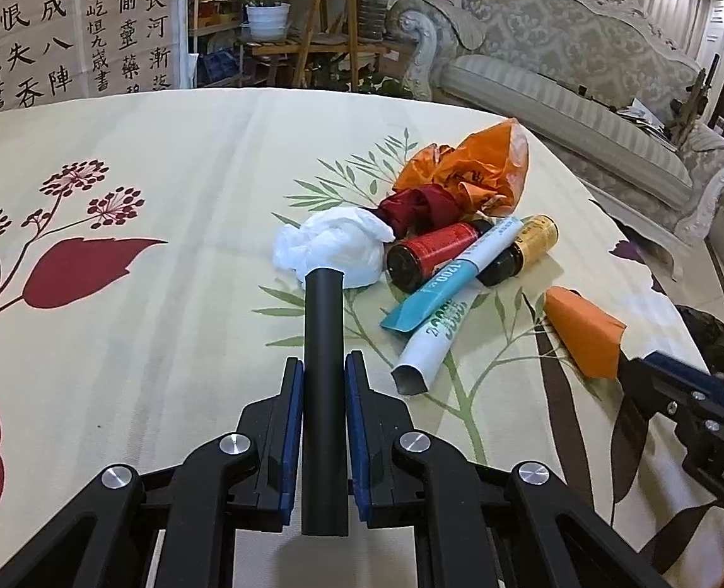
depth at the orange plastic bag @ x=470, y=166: 0.221 m
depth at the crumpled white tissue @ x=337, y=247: 0.166 m
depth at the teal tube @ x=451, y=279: 0.177 m
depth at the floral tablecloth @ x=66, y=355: 0.133 m
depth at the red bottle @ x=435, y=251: 0.189 m
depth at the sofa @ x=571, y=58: 1.603 m
